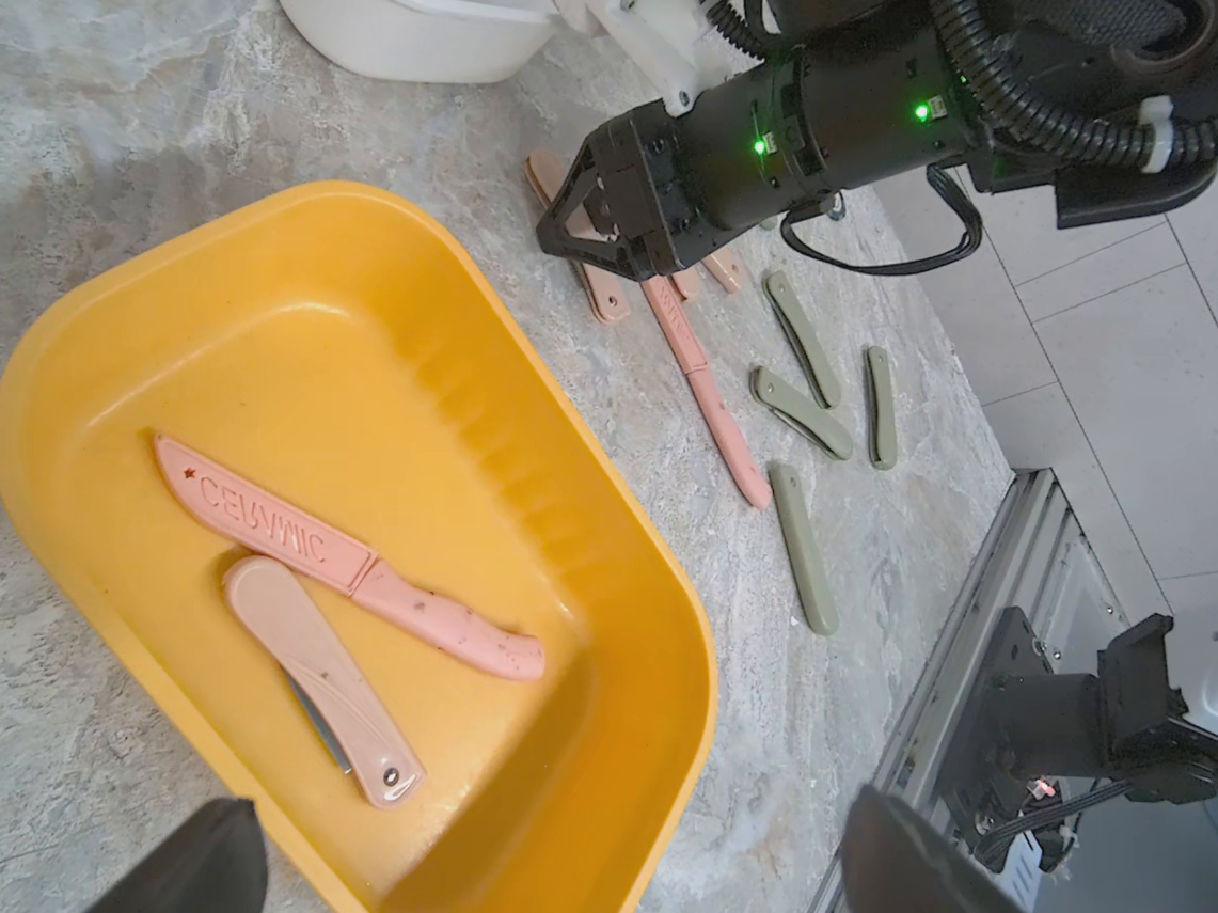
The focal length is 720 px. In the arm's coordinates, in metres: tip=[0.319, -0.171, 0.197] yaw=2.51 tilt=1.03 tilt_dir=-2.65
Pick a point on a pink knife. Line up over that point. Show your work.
Pink knife: at (249, 514)
Going straight down, the gripper lands at: (227, 782)
Gap right in the image ≈ -0.010 m (measured parallel to the ground, though from here the point appears right of the landing spot)
Gap up in the image ≈ 0.080 m
Image right, in the arm's axes = (cos(yaw), sin(yaw)) = (cos(2.51), sin(2.51)) = (-0.807, 0.590)
Image up, in the arm's axes = (-sin(yaw), cos(yaw)) = (-0.590, -0.807)
Move = gap right * image right + gap up * image up = -0.010 * (-0.807, 0.590) + 0.080 * (-0.590, -0.807) = (-0.039, -0.070) m
New position = tip + move = (0.319, -0.171) + (-0.039, -0.070) = (0.280, -0.241) m
Length of the move = sqrt((-0.039)^2 + (-0.070)^2) = 0.080 m
Lined up before the move (within 0.02 m)? 0.080 >= 0.02, so no
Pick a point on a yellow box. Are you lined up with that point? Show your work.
Yellow box: at (313, 341)
Going straight down, the gripper lands at: (227, 782)
Gap right in the image ≈ 0.003 m
Gap up in the image ≈ 0.148 m
Image right, in the arm's axes = (cos(yaw), sin(yaw)) = (cos(2.51), sin(2.51)) = (-0.807, 0.590)
Image up, in the arm's axes = (-sin(yaw), cos(yaw)) = (-0.590, -0.807)
Move = gap right * image right + gap up * image up = 0.003 * (-0.807, 0.590) + 0.148 * (-0.590, -0.807) = (-0.090, -0.118) m
New position = tip + move = (0.319, -0.171) + (-0.090, -0.118) = (0.229, -0.289) m
Length of the move = sqrt((-0.090)^2 + (-0.118)^2) = 0.148 m
Lined up (within 0.02 m)? 0.148 >= 0.02, so no
